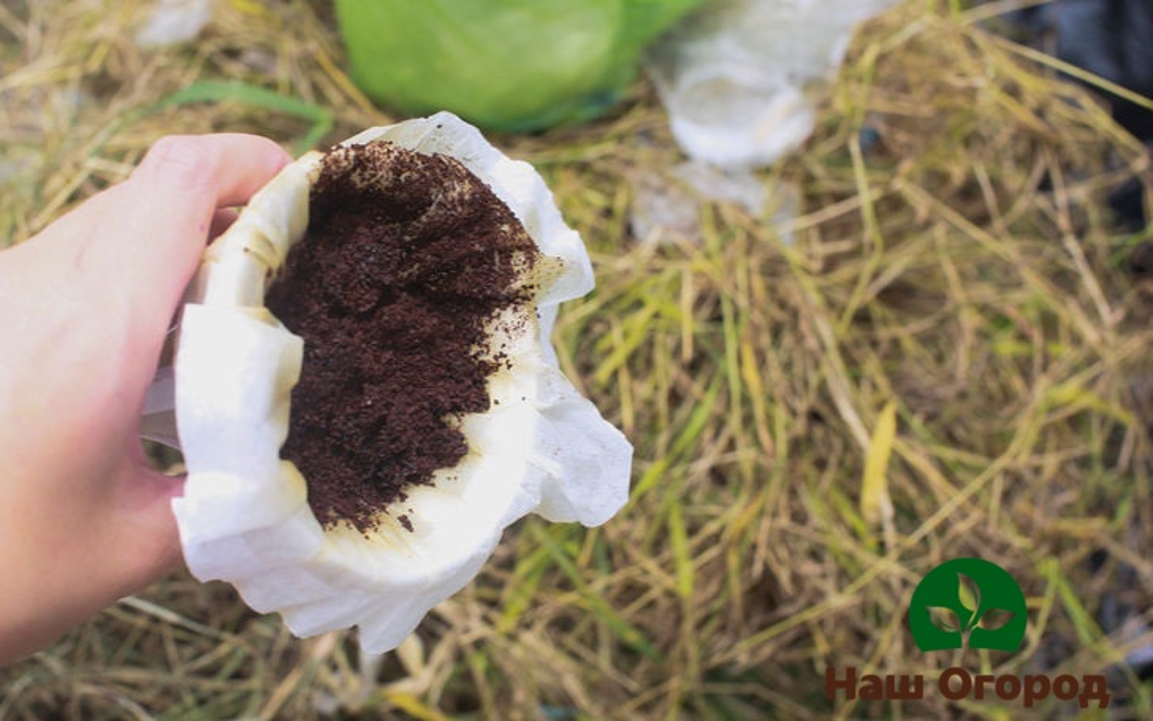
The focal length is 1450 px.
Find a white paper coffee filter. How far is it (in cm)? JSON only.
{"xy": [449, 512], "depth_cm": 33.4}
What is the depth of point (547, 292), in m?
0.350
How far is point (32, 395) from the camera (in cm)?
29.7
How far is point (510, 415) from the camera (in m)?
0.341
